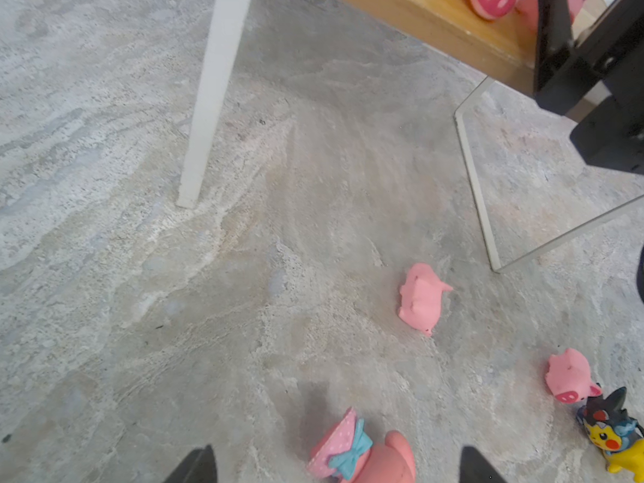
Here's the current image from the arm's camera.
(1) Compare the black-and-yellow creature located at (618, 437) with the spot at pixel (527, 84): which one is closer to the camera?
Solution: The spot at pixel (527, 84), it seems.
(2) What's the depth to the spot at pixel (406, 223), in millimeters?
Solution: 324 millimeters, roughly.
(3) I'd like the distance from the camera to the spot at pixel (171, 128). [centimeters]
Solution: I'd say 26.5 centimeters.
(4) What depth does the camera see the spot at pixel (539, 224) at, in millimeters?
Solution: 418 millimeters, roughly.
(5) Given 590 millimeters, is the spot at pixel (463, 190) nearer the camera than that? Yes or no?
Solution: Yes
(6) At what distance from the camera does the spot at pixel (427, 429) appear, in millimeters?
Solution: I'd say 242 millimeters.
